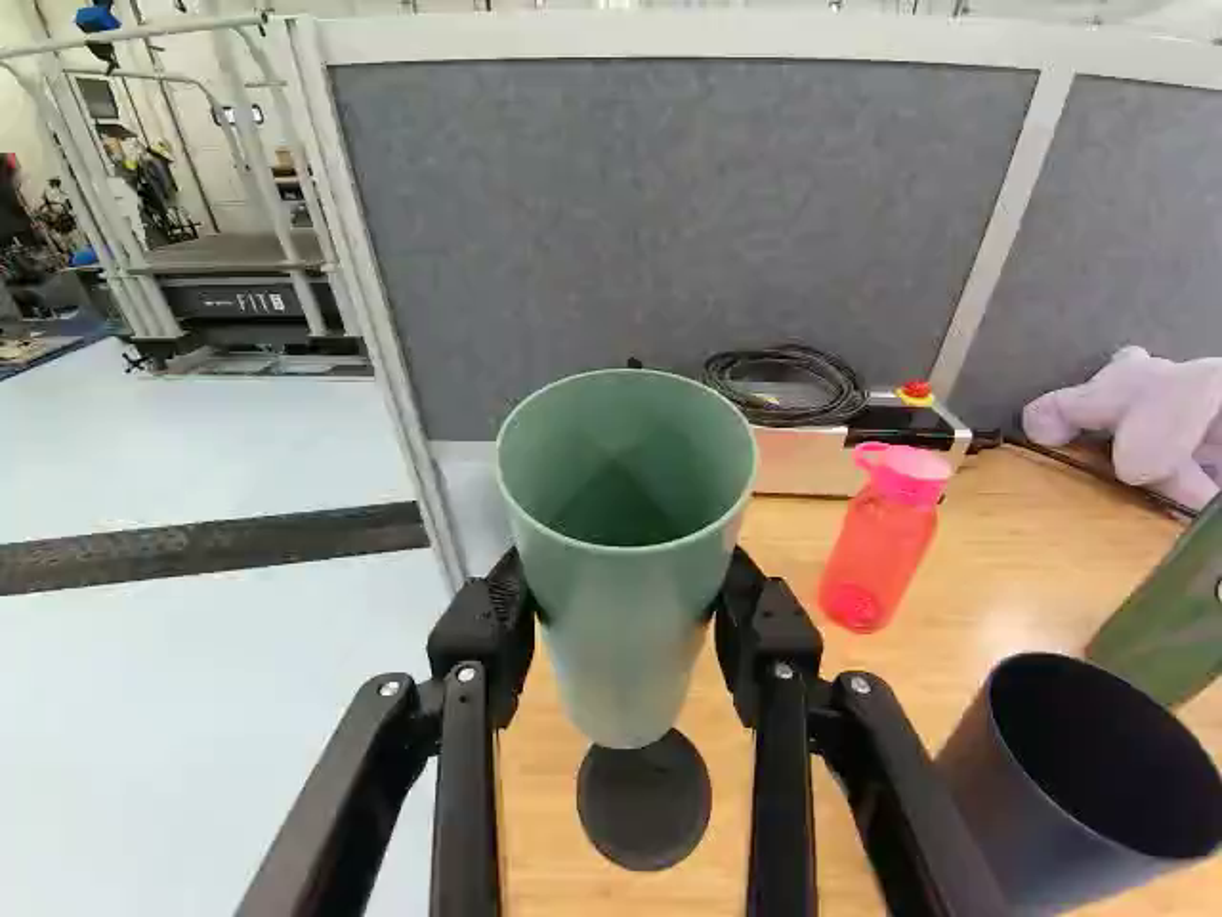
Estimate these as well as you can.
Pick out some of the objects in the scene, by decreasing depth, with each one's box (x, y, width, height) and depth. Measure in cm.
1. coiled black cable: [703, 344, 166, 84]; 61.1 cm
2. red emergency stop button: [897, 380, 37, 27]; 57.2 cm
3. metal control box: [752, 390, 220, 107]; 54.0 cm
4. pink water bottle: [817, 441, 134, 191]; 35.0 cm
5. black round disc: [577, 730, 135, 141]; 29.9 cm
6. dark gray cup: [938, 653, 284, 262]; 22.3 cm

